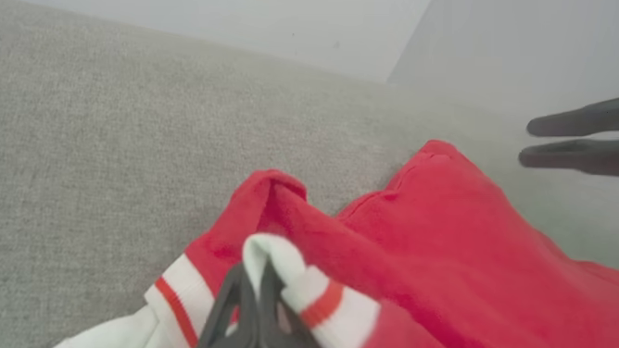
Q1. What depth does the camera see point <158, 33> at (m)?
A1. Point <158, 33> sits about 0.316 metres away.

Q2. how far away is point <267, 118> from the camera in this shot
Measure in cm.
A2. I'd say 27.5 centimetres.

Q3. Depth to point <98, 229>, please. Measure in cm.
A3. Its depth is about 16.6 centimetres.

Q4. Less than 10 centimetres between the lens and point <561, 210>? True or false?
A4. false

